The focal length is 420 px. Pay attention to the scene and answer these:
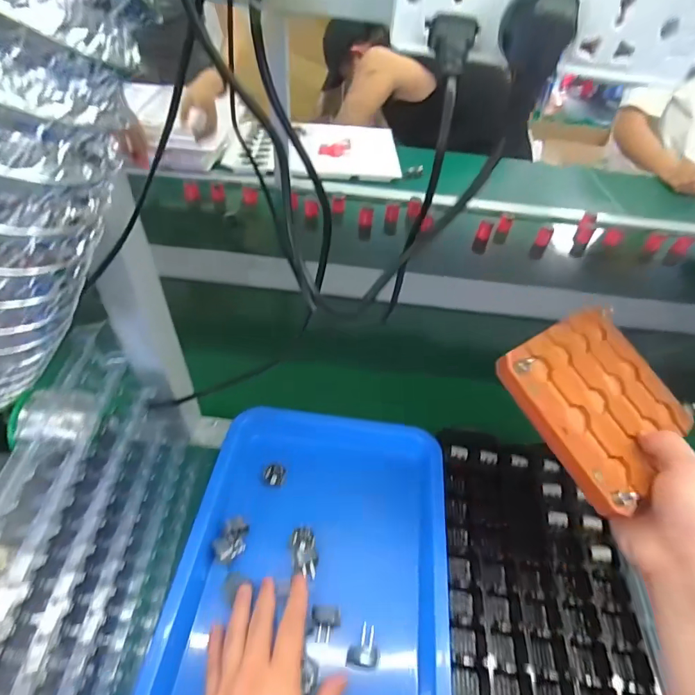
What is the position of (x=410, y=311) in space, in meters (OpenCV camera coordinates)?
(0.122, -0.071, 0.817)

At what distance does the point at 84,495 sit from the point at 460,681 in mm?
371

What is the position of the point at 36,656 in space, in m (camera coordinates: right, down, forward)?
(-0.198, 0.196, 0.266)

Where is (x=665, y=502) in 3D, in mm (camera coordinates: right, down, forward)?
(242, 118, 318)

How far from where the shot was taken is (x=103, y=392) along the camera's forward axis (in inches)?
13.86

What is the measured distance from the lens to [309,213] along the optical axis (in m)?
0.977

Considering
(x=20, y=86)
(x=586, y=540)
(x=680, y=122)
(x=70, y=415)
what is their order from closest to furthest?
(x=20, y=86) → (x=70, y=415) → (x=586, y=540) → (x=680, y=122)

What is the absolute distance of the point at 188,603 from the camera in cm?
40.2

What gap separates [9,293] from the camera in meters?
0.231

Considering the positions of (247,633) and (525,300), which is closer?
(247,633)

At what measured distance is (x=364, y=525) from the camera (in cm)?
52.6

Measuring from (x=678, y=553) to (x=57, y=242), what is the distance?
44.9 cm

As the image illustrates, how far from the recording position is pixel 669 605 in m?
0.302

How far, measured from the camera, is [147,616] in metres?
0.383

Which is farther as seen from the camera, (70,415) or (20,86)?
(70,415)

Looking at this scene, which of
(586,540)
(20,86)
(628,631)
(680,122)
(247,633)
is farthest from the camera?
(680,122)

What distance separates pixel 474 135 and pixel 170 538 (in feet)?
4.535

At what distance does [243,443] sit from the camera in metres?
0.508

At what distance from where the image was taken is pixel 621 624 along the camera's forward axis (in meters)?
0.422

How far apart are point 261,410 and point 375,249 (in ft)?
2.042

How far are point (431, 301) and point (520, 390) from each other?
2.620ft

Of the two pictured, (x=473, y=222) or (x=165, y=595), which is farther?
(x=473, y=222)

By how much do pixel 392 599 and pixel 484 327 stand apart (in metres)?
0.470
